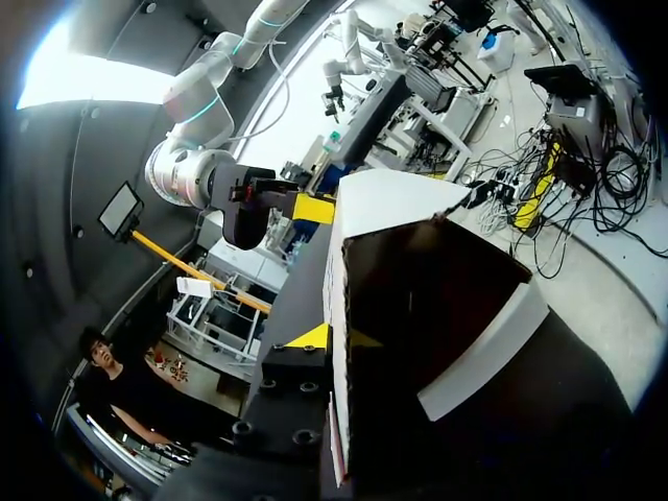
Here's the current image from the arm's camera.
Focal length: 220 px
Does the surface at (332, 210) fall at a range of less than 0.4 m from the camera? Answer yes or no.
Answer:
yes
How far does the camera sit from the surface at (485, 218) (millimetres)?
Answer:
989
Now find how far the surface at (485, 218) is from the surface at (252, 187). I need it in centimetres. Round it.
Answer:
118
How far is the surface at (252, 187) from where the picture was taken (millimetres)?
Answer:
230
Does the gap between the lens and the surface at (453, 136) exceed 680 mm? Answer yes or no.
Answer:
yes
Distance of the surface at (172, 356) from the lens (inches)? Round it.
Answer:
95
